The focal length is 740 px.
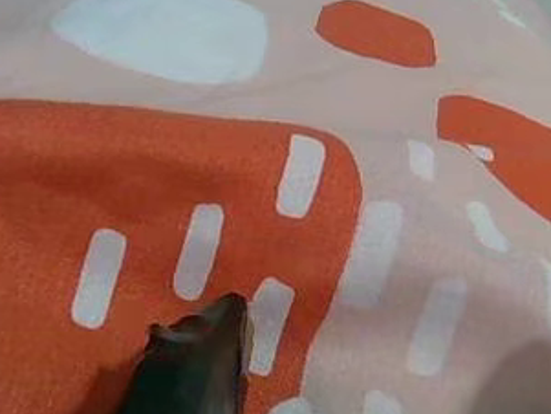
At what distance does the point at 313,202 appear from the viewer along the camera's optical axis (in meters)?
0.128

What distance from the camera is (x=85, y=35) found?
0.160 metres

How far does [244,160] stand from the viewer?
12.8 cm

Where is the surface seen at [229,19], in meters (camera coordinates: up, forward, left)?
(0.045, 0.181, 0.011)

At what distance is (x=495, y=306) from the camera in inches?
4.94

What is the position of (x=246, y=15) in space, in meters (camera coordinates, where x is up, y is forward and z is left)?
(0.047, 0.186, 0.007)

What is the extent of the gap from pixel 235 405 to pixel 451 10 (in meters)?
0.178

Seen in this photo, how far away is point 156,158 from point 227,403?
0.043 m

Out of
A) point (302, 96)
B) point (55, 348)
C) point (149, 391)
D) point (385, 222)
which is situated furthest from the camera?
point (302, 96)

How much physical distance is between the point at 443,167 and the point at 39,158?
7.8 centimetres

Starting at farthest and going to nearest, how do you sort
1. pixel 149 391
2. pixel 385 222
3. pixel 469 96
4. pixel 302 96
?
pixel 469 96 → pixel 302 96 → pixel 385 222 → pixel 149 391

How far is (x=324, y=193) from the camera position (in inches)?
5.12

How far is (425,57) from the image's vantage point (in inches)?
7.99

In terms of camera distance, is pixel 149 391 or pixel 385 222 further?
pixel 385 222

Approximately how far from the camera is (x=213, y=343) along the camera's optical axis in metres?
0.096

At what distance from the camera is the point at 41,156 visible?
0.385 feet

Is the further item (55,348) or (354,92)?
(354,92)

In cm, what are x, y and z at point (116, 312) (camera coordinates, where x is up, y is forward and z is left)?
(-1.6, 11.2, 2.3)

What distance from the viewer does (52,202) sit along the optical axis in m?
0.116

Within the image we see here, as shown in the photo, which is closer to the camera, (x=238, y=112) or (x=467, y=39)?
(x=238, y=112)

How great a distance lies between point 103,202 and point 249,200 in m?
0.023

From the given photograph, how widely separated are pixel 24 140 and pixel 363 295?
0.059 m
